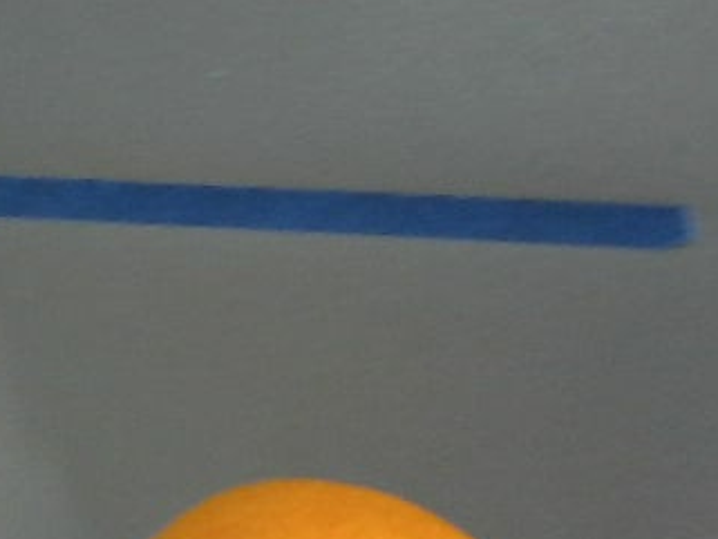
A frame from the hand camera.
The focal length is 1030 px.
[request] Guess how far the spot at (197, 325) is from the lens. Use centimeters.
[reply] Approx. 23.7 centimeters.
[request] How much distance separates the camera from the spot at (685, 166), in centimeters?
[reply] Approx. 24.0 centimeters.
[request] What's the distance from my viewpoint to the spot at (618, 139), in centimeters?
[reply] Approx. 24.0 centimeters.
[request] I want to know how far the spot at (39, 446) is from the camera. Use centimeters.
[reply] Approx. 23.5 centimeters.
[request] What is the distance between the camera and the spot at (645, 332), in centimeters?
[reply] Approx. 24.0 centimeters.
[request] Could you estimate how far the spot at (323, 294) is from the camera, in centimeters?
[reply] Approx. 23.8 centimeters.
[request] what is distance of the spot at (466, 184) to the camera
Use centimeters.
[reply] Approx. 23.9 centimeters.
